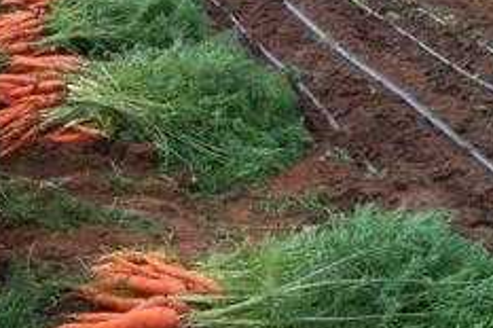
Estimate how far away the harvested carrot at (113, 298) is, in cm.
445.3
